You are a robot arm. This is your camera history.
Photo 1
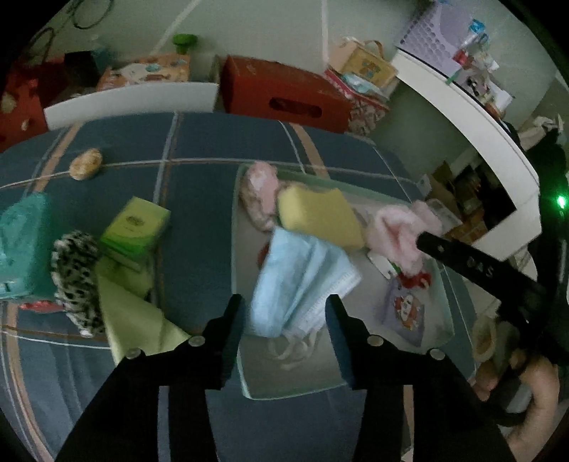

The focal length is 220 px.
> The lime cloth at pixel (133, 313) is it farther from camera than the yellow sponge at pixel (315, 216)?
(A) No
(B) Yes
(A) No
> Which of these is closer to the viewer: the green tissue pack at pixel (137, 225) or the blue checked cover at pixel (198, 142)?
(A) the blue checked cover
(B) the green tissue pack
(B) the green tissue pack
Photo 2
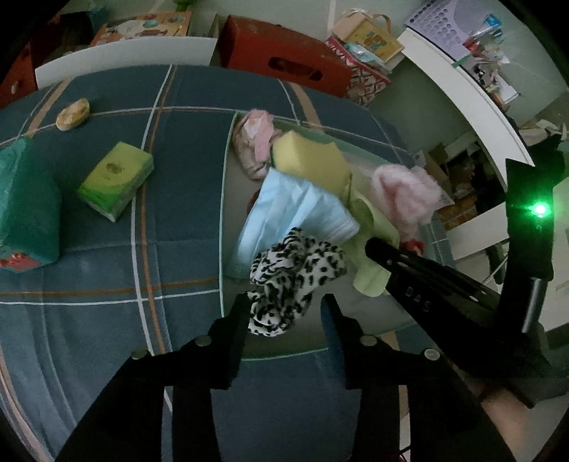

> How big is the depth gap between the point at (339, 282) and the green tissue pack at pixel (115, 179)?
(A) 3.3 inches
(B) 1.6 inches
(A) 3.3 inches
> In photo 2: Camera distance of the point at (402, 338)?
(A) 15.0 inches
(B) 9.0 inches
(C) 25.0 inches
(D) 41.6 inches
(B) 9.0 inches
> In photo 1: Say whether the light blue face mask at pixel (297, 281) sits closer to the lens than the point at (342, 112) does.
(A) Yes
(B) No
(A) Yes
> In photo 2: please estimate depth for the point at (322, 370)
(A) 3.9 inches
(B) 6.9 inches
(B) 6.9 inches
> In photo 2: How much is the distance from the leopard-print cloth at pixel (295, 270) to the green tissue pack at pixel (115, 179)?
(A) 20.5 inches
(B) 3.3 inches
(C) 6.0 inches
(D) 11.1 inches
(C) 6.0 inches
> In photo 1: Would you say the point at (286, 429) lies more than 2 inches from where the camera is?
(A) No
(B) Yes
(B) Yes
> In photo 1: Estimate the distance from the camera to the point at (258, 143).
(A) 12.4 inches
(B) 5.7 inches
(A) 12.4 inches
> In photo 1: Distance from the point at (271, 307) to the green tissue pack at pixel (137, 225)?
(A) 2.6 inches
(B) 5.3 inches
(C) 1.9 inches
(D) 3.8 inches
(B) 5.3 inches
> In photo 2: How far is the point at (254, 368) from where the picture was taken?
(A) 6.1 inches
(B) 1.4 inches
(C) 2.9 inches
(A) 6.1 inches
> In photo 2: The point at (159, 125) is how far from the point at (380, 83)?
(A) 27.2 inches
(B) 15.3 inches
(A) 27.2 inches
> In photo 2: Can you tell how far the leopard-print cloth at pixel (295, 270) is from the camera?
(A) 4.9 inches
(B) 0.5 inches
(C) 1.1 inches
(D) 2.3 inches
(A) 4.9 inches
